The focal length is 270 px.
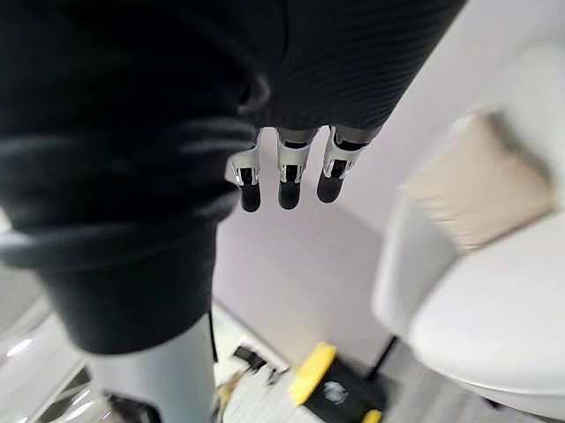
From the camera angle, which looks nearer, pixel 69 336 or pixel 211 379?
pixel 69 336

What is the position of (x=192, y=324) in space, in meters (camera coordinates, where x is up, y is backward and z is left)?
(-0.026, -0.069, 0.021)

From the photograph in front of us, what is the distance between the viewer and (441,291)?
0.860 meters

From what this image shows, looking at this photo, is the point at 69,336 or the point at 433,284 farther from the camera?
the point at 433,284

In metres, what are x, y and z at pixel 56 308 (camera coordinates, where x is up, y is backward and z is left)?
(-0.018, -0.058, 0.047)

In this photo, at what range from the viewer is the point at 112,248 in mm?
51

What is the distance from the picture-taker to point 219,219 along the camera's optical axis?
0.066 m

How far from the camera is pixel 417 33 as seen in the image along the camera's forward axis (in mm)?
57

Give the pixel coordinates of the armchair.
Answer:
(477, 291)

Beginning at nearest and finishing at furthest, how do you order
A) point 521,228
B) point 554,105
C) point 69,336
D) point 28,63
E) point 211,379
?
point 28,63 → point 69,336 → point 211,379 → point 554,105 → point 521,228

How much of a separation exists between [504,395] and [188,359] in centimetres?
81.5

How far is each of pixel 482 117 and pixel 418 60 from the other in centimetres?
90.2

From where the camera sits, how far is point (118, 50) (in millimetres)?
41

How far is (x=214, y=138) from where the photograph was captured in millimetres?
57

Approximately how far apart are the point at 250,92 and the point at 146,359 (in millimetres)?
67

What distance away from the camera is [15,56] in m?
0.037

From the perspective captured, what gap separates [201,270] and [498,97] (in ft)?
2.973

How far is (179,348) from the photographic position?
0.067 metres
